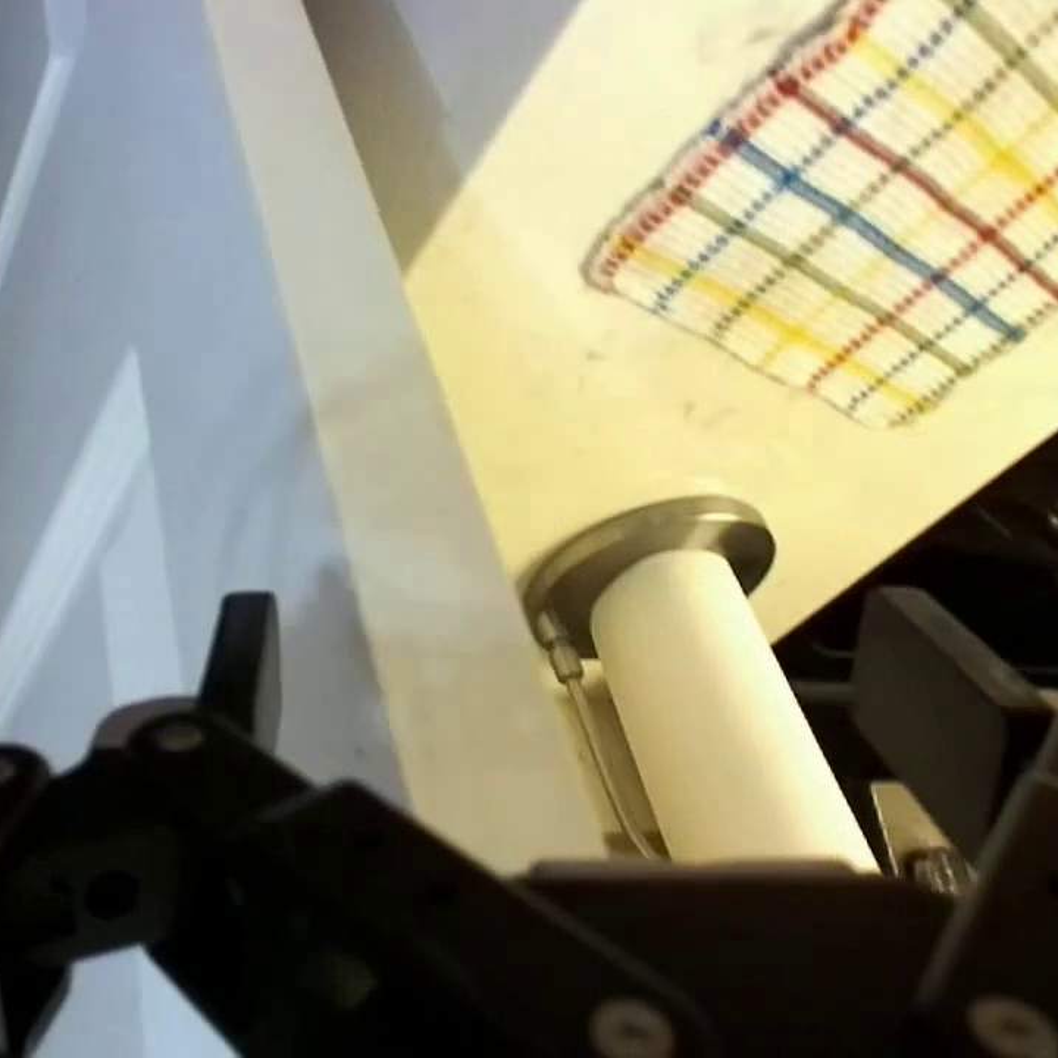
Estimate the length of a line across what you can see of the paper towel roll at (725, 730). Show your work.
Actual span ≈ 10.2 cm
Edges: (640, 773), (793, 698)
Span in pixels = √((793 − 640)² + (773 − 698)²) = 170 px
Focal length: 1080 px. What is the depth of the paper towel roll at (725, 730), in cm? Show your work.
Depth = focal length × actual span / span in pixels = 1080 × 10.2 / 170 = 64.8 cm
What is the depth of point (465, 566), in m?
0.194
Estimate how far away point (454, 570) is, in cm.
19.3
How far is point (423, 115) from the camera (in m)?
0.452
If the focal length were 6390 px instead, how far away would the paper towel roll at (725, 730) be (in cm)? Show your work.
Depth = focal length × actual span / span in pixels = 6390 × 10.2 / 170 = 383.4 cm
